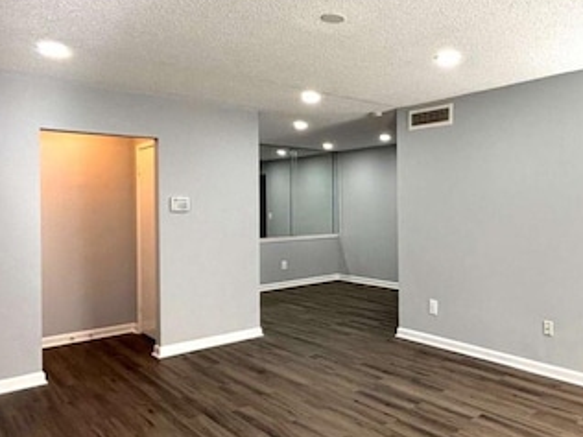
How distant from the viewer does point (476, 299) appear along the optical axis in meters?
4.32

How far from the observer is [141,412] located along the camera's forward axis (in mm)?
3787

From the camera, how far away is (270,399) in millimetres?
3801

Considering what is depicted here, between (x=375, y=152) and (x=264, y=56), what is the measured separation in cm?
562

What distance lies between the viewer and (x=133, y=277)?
20.8 feet

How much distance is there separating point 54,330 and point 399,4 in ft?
17.0

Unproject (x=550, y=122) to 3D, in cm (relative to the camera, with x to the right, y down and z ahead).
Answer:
(222, -82, 364)

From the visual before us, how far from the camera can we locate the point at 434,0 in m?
2.34

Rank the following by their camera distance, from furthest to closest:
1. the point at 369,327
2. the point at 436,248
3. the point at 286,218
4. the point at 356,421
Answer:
the point at 286,218, the point at 369,327, the point at 436,248, the point at 356,421

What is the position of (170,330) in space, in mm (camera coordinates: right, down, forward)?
(-1096, 1105, 5113)

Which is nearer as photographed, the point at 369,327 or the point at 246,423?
the point at 246,423

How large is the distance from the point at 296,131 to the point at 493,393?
4813mm

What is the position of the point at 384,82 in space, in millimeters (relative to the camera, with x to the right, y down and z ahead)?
(837, -1182, 3991)

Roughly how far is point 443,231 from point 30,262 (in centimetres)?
365

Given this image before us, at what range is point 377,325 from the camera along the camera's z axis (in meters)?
5.87

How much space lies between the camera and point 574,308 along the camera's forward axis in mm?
3490

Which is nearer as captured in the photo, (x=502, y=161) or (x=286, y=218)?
(x=502, y=161)

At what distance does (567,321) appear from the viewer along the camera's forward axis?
140 inches

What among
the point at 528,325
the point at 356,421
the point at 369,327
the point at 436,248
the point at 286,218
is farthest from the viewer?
the point at 286,218

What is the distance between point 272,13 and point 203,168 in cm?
277

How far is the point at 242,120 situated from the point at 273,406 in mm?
3104

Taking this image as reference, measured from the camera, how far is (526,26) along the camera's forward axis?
257 centimetres

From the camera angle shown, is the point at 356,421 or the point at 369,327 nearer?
the point at 356,421
